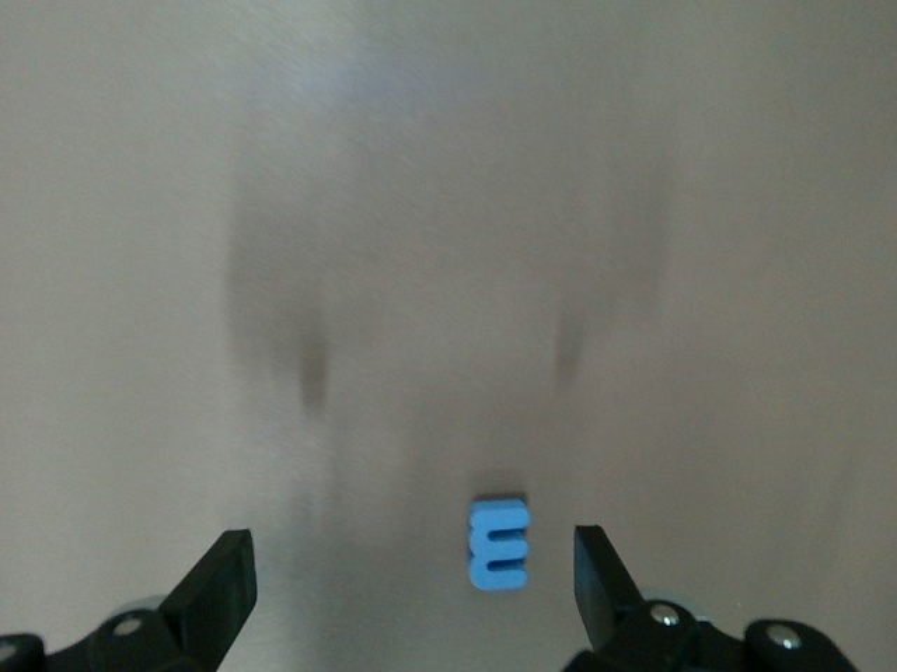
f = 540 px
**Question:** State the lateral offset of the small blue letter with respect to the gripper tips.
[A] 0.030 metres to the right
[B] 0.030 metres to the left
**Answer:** A

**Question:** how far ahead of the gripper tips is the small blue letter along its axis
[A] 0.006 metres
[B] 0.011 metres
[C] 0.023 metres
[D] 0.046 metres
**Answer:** D

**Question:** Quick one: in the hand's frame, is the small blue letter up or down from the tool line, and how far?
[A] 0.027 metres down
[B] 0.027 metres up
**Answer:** A

